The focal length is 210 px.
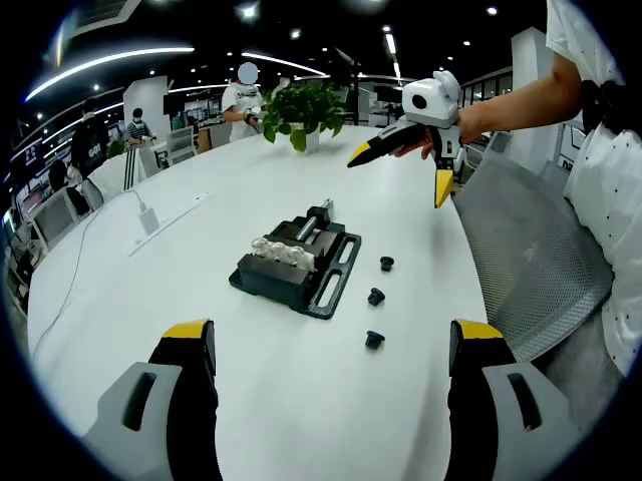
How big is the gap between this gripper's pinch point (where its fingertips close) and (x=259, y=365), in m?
0.10

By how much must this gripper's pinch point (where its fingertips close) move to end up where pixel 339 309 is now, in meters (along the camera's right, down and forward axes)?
(0.009, 0.023, 0.103)

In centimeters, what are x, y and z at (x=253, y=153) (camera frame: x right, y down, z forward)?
(-33.4, -35.6, 85.4)

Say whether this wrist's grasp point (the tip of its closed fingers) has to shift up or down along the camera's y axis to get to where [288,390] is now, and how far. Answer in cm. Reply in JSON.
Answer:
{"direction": "down", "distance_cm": 7.5}

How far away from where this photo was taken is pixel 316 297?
227 millimetres

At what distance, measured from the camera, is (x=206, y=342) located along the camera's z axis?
0.08 m

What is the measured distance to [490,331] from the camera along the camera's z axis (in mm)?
73

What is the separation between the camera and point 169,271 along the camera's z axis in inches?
9.93

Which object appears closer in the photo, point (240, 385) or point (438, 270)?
point (240, 385)

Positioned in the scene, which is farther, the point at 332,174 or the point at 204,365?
the point at 332,174

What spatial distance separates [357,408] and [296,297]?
122 mm

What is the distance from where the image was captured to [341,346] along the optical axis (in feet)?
0.59

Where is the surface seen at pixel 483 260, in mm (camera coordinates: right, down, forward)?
(255, 43, 280)

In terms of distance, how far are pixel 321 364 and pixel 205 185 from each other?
579 mm

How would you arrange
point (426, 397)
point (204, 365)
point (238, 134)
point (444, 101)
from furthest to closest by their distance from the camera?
point (238, 134) > point (444, 101) > point (426, 397) > point (204, 365)

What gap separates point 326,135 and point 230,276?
117.9 centimetres

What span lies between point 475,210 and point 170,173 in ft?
3.54

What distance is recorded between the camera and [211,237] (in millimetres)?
324

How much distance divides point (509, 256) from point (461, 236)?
0.11 m

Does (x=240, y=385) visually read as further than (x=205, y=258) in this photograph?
No

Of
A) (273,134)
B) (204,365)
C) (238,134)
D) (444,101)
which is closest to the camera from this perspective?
(204,365)

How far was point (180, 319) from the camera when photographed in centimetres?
18.9

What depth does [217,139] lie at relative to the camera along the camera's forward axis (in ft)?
13.16

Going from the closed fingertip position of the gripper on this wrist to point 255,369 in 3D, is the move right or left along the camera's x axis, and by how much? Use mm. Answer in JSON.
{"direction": "left", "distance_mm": 70}

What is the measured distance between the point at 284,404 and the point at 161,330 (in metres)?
0.17

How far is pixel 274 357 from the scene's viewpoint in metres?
0.17

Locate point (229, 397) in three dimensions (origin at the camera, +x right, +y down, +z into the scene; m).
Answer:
(-0.086, 0.142, 0.128)
